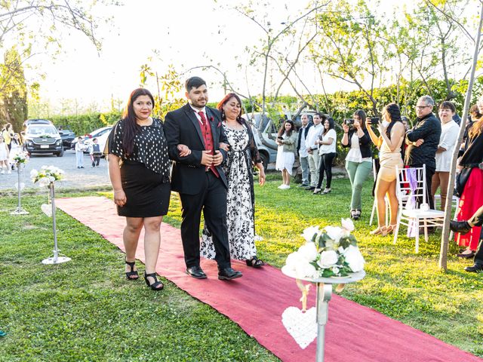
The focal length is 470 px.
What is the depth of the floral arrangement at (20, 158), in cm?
907.0
